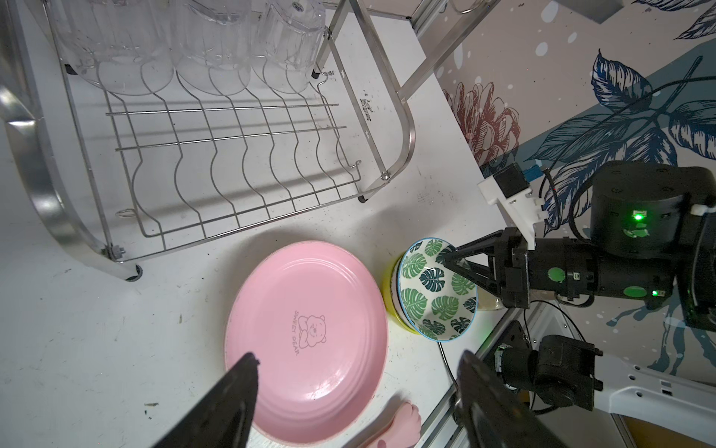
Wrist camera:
the dish rack at pixel (207, 167) horizontal side vs hand = left
the dish rack at pixel (207, 167) depth along approach from the gripper tips = 254 mm
the pink plate at pixel (307, 318) ahead of fingertips along the approach axis = 165 mm
left or right from the fingertips to the pink plate at pixel (307, 318) = left
